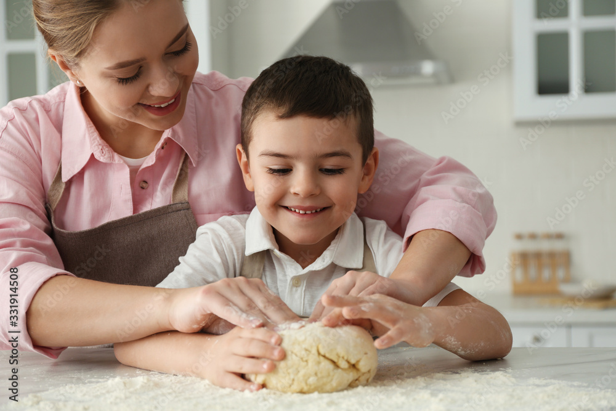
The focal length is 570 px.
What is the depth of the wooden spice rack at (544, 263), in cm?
282.8
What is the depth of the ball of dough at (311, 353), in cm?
75.1
